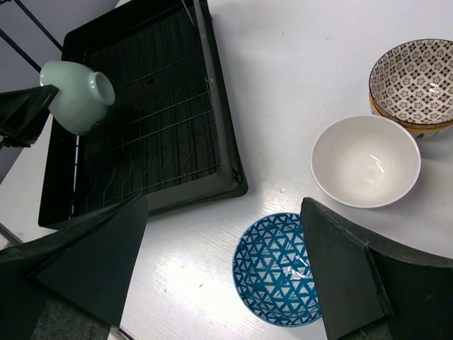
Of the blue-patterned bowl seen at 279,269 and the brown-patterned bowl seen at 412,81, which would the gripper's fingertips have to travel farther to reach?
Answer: brown-patterned bowl
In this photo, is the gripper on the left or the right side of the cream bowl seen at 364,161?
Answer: left
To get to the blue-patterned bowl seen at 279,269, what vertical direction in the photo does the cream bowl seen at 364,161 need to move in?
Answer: down
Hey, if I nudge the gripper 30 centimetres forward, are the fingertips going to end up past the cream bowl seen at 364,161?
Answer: yes
